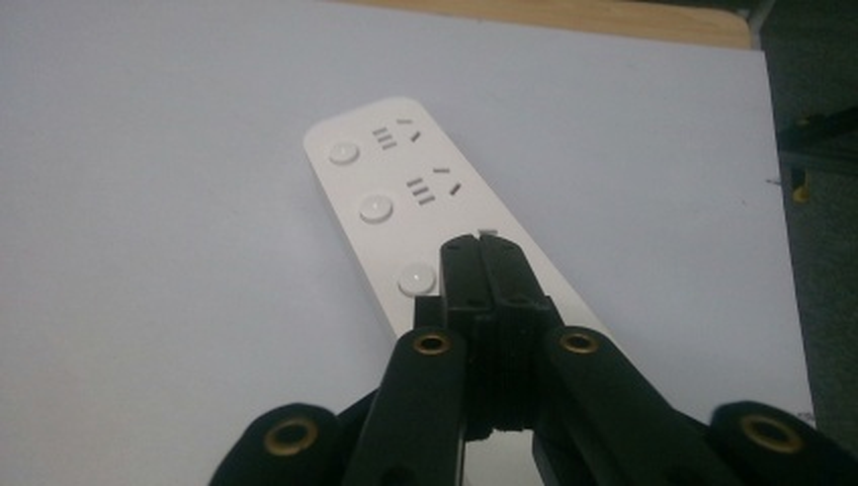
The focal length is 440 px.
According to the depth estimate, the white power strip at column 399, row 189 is 0.203 metres from the camera.
